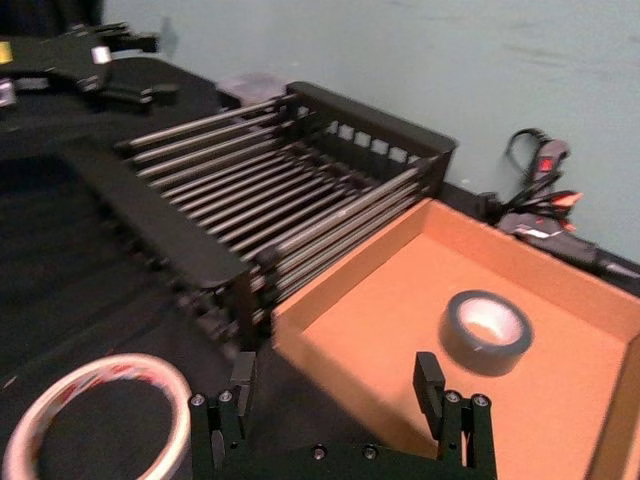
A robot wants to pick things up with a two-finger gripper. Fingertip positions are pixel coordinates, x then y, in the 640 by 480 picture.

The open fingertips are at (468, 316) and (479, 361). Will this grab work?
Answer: No

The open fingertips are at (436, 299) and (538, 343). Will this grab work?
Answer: Yes

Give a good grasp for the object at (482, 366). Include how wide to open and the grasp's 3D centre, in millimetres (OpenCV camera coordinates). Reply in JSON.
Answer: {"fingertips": [[429, 311], [536, 368]], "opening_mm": 82, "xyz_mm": [116, 68, 289]}

